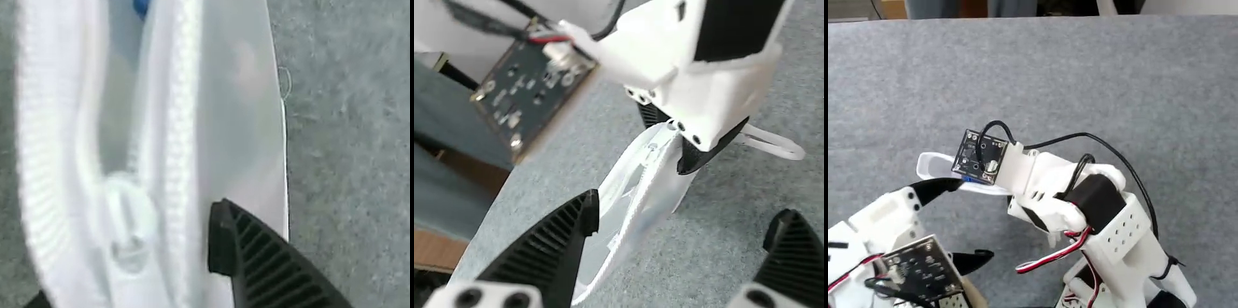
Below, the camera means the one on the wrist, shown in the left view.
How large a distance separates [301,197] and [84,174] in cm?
21.7

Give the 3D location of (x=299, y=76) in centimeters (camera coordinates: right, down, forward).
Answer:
(5.7, -4.6, 29.0)

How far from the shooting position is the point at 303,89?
0.291 m

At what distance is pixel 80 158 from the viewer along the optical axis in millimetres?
93

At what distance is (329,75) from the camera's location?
0.294 metres

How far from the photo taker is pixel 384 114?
30.2 cm

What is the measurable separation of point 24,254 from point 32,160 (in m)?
0.190

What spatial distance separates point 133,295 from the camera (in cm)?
8.8

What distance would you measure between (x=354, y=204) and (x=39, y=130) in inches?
9.56

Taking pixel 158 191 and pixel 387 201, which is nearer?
pixel 158 191

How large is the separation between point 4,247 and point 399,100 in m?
0.245

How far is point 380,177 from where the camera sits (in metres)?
0.302

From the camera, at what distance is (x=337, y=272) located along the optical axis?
298mm

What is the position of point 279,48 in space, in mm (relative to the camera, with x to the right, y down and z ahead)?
(44, -63, 288)

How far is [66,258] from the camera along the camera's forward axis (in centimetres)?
8.7

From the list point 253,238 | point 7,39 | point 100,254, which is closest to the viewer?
point 100,254

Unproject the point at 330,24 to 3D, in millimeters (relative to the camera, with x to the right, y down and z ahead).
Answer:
(76, -78, 294)

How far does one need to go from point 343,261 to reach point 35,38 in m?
0.252

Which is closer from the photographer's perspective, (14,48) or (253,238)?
(253,238)

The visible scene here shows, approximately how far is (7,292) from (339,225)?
19.2 cm

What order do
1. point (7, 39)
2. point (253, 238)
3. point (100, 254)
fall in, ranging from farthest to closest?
point (7, 39)
point (253, 238)
point (100, 254)

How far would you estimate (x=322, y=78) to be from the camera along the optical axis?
0.293 metres

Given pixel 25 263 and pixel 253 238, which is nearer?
pixel 253 238
